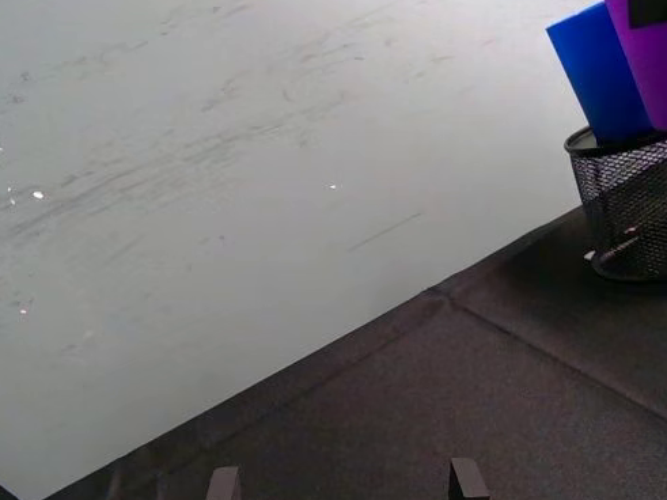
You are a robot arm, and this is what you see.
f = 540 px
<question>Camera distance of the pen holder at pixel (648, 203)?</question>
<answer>33.4 centimetres.</answer>
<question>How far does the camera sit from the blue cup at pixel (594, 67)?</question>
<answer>32.7 centimetres.</answer>
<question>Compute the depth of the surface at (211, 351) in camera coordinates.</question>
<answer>71.6 centimetres.</answer>
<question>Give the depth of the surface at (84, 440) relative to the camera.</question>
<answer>69.3 centimetres.</answer>
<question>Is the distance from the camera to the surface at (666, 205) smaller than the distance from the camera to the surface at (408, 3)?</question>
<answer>Yes.</answer>
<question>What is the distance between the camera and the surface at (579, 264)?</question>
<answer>41.9 centimetres.</answer>
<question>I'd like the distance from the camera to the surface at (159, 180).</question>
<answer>63.5 centimetres.</answer>
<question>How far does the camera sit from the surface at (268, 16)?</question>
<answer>62.5 centimetres.</answer>
